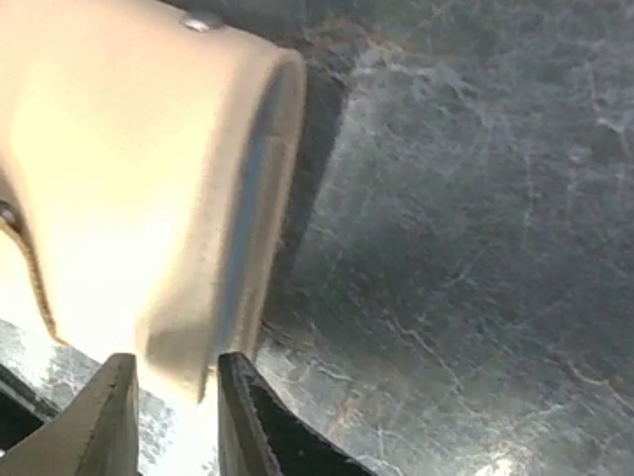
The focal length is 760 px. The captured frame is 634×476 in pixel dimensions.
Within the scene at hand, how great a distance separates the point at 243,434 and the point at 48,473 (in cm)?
2.9

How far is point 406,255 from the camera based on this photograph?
0.435 feet

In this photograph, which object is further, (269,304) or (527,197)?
(269,304)

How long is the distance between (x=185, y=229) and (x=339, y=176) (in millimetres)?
28

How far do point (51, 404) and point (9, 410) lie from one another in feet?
0.10

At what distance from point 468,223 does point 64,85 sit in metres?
0.07

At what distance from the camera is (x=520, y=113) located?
0.382ft

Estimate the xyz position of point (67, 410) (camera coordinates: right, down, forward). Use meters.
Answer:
(-0.036, 0.025, 0.105)

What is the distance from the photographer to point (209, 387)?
162 mm

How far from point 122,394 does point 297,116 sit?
5.5 centimetres

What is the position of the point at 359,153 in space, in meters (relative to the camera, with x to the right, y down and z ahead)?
(0.006, -0.014, 0.129)

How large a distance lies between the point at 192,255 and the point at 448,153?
0.05m

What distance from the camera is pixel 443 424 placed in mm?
142

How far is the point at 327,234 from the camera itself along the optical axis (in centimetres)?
13.7

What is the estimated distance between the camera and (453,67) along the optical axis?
118 mm

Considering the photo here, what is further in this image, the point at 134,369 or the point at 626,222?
the point at 134,369

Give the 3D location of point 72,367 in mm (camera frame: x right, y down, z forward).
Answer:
(-62, 33, 185)

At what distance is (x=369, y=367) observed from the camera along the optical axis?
0.14 meters

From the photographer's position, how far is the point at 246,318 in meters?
0.15

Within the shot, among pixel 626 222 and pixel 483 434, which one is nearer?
pixel 626 222

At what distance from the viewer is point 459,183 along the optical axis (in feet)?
0.41
